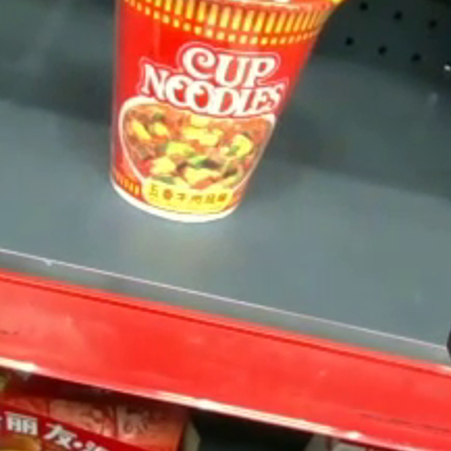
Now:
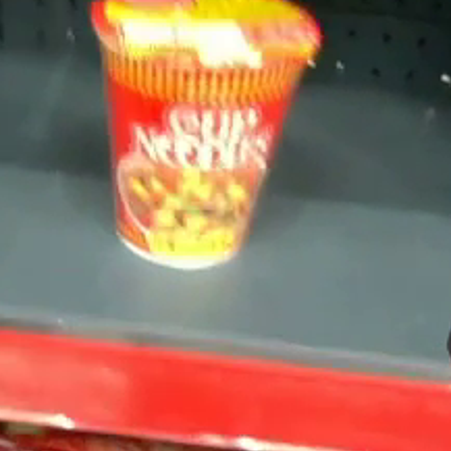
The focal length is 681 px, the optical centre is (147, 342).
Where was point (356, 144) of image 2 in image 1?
[358, 120]
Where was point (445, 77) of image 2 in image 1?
[447, 67]
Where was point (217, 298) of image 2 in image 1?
[210, 255]
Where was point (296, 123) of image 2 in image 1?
[303, 90]
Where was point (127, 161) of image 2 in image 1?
[132, 99]
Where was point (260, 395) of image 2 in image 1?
[248, 359]
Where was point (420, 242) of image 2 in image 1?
[418, 222]
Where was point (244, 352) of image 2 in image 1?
[235, 312]
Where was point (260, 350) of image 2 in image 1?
[252, 312]
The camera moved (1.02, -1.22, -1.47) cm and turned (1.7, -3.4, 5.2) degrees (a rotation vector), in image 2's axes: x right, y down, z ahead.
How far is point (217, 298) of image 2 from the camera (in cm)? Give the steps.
Same point in image 1: (210, 255)
Lens distortion: small
Corrected for the turn = (210, 255) rotated by (-1.7, 3.4, -5.2) degrees = (243, 268)
Parallax in y = 268 − 298 = -30 px
Pixels from centre = 268 − 342 = -74 px
Depth = (focal length × move down − pixels from centre × move ahead) ÷ parallax = (681 × (-1.22) − (-74) × (-1.47)) ÷ (-30) = (-830.82 − 108.78) ÷ (-30) = -939.6 ÷ (-30) = 31.3 cm
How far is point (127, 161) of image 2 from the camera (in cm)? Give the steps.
Same point in image 1: (132, 99)
Lens distortion: small
Corrected for the turn = (132, 99) rotated by (-1.7, 3.4, -5.2) degrees = (151, 122)
Parallax in y = 122 − 161 = -39 px
Pixels from centre = 122 − 342 = -220 px
Depth = (focal length × move down − pixels from centre × move ahead) ÷ parallax = (681 × (-1.22) − (-220) × (-1.47)) ÷ (-39) = (-830.82 − 323.4) ÷ (-39) = -1154.22 ÷ (-39) = 29.6 cm
